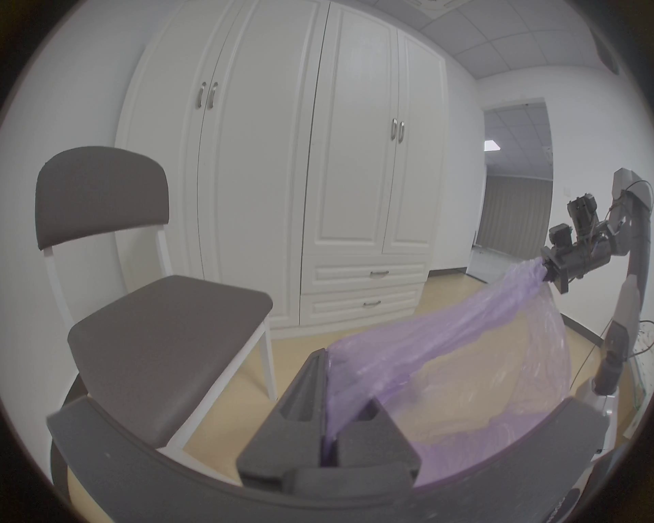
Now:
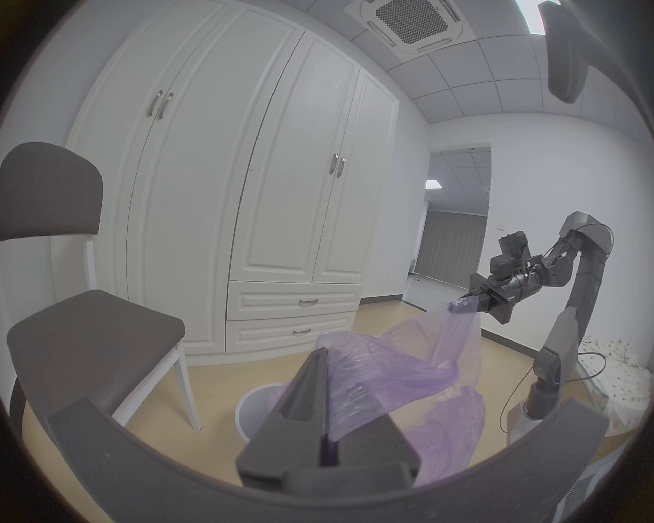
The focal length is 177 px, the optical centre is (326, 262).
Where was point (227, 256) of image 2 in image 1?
[299, 231]
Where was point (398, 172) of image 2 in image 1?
[454, 134]
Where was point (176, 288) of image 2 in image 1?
[252, 266]
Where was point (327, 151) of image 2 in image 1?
[386, 116]
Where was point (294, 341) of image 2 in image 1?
[364, 314]
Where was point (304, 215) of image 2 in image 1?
[370, 184]
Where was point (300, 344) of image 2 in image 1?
[370, 316]
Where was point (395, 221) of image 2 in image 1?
[457, 188]
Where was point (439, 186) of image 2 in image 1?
[497, 147]
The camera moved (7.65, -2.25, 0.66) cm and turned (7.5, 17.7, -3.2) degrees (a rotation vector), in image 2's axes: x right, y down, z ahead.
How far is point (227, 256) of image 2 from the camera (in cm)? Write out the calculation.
Same point in image 1: (299, 231)
Lens distortion: too large to triangulate
Depth ≈ 62.9 cm
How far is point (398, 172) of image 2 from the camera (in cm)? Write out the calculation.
Same point in image 1: (454, 134)
Lens distortion: too large to triangulate
Depth ≈ 189.5 cm
